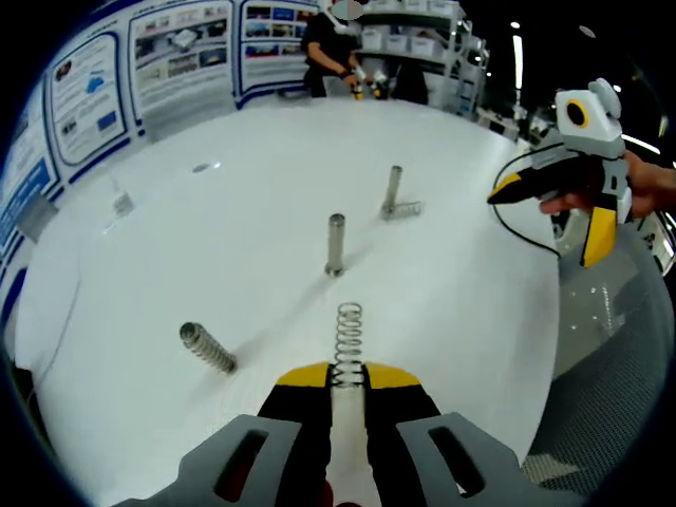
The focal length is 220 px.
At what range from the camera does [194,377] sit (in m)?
0.121

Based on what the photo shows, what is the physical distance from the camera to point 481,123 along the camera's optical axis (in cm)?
372.7

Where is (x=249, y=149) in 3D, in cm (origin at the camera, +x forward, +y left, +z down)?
(40.3, 19.3, -22.9)

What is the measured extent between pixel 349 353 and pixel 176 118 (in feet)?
3.391

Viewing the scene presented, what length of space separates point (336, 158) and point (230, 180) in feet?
0.607

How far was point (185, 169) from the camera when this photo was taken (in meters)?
0.346

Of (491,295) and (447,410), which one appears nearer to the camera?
(447,410)

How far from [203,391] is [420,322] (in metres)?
0.176

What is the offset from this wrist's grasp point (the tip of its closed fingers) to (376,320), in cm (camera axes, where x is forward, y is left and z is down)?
(5.3, -2.4, -1.0)

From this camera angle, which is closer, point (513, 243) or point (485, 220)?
point (513, 243)

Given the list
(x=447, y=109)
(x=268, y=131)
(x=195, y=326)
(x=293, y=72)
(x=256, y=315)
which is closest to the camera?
(x=195, y=326)

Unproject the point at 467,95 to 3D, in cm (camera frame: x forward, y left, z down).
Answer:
(249.8, -205.4, -265.8)

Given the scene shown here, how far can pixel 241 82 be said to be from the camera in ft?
4.838

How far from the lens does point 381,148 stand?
43.3 cm

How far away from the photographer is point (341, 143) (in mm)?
439

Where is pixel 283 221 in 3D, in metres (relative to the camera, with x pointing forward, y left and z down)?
(0.243, 0.065, -0.042)

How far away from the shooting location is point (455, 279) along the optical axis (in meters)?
0.201

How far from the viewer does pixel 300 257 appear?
0.684 ft

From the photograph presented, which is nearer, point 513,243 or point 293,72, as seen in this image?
point 513,243

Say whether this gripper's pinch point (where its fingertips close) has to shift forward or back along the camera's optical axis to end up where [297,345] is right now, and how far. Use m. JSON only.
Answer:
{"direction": "forward", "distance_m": 0.035}

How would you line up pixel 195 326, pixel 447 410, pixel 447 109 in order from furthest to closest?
pixel 447 109
pixel 447 410
pixel 195 326

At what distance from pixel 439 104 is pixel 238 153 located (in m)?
2.266

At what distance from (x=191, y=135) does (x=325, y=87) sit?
93.2 centimetres

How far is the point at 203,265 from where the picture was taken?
0.192 metres

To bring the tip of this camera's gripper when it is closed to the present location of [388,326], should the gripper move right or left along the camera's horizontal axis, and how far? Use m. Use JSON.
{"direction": "right", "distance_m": 0.032}

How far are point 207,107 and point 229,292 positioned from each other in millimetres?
975

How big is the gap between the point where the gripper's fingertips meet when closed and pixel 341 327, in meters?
0.048
